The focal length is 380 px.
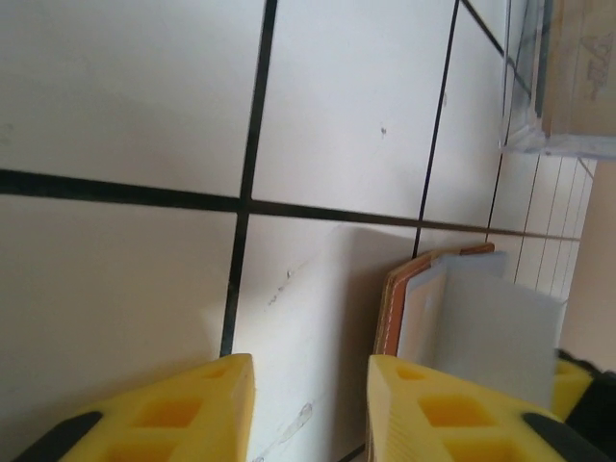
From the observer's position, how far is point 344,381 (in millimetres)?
145

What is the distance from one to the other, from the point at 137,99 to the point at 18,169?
0.078ft

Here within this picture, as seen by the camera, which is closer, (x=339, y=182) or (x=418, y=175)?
(x=339, y=182)

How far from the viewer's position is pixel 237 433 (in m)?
0.076

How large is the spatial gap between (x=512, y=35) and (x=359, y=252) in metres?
0.177

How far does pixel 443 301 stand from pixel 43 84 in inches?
6.38

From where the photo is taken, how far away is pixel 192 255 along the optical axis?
0.087 meters

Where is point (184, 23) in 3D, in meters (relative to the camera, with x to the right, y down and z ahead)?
(-0.025, -0.042, 0.076)

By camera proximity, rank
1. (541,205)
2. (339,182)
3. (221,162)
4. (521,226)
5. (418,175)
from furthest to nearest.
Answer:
(541,205) > (521,226) > (418,175) > (339,182) > (221,162)

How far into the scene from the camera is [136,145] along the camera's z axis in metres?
0.073

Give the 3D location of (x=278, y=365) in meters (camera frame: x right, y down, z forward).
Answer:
(-0.008, 0.040, 0.115)

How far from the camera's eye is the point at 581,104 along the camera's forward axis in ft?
0.694

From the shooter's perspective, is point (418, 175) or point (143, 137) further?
point (418, 175)

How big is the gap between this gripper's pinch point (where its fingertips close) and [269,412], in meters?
0.033

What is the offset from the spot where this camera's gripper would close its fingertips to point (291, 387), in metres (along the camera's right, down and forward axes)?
(-0.006, 0.015, 0.028)

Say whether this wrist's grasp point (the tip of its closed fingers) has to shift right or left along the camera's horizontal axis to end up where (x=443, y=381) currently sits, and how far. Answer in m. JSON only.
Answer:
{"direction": "right", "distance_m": 0.026}

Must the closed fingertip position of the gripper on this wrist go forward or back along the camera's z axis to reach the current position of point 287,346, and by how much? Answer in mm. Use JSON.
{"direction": "forward", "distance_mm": 23}

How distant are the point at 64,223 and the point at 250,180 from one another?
1.67 inches

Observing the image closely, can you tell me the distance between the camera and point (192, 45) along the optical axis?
0.257 feet

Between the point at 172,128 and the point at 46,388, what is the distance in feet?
0.179

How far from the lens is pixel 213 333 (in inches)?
3.74

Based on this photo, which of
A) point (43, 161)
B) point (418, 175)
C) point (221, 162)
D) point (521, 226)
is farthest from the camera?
point (521, 226)

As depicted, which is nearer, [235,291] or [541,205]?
[235,291]

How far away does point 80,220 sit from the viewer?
0.224 feet

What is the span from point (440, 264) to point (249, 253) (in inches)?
3.94

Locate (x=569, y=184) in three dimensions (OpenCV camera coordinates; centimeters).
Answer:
(31.3, -5.8, 44.9)

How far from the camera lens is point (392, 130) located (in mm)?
140
